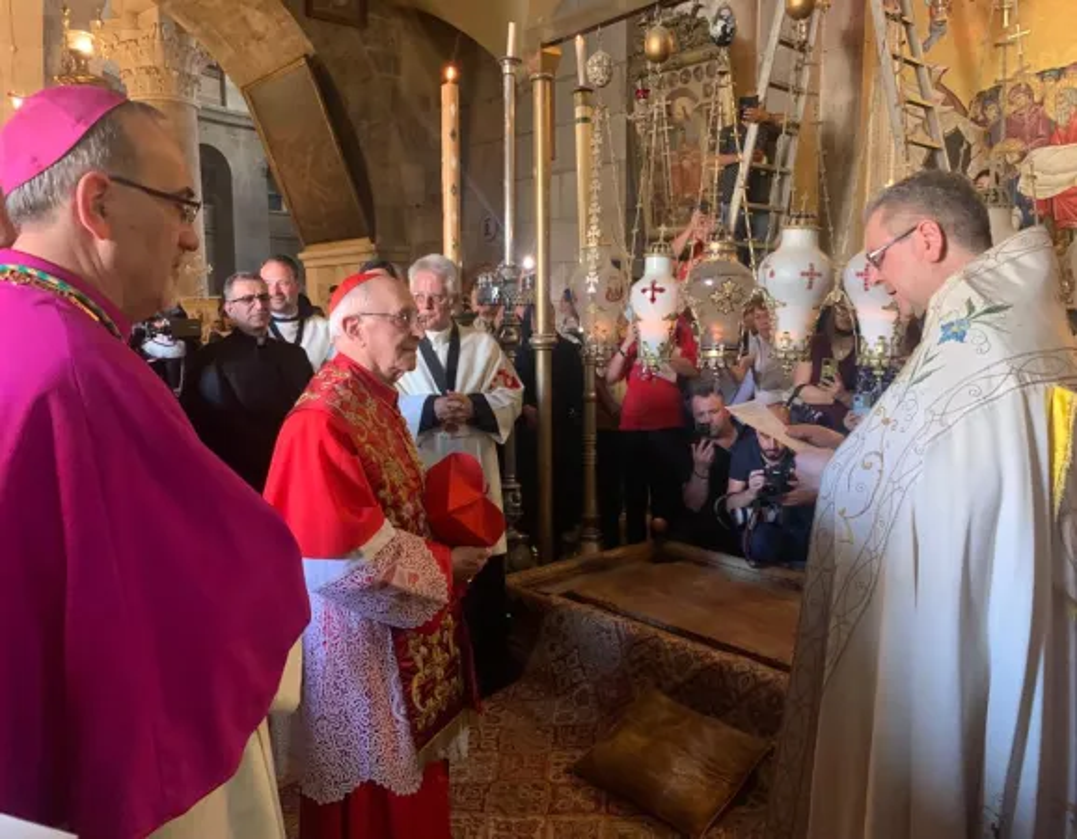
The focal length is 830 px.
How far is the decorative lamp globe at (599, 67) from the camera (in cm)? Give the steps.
Edges: (599, 49), (599, 88)
True span ≈ 18.5 cm
Span in pixels = 88 - 49 = 39 px
Distance from the camera = focal length · true span / span in pixels = 830 · 18.5 / 39 = 393.7 cm
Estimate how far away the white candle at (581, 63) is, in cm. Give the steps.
Edges: (579, 34), (583, 87)
True span ≈ 21.7 cm
Span in pixels = √((583 - 579)² + (87 - 34)²) = 53 px
Distance from the camera = focal length · true span / span in pixels = 830 · 21.7 / 53 = 339.8 cm
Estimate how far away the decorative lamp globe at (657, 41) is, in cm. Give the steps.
Edges: (659, 23), (659, 64)
True span ≈ 15.8 cm
Span in pixels = 64 - 23 = 41 px
Distance from the camera = focal length · true span / span in pixels = 830 · 15.8 / 41 = 319.9 cm
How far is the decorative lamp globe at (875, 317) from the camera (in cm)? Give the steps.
Edges: (860, 252), (886, 368)
True span ≈ 31.5 cm
Span in pixels = √((886 - 860)² + (368 - 252)²) = 119 px
Distance from the camera = focal length · true span / span in pixels = 830 · 31.5 / 119 = 219.7 cm
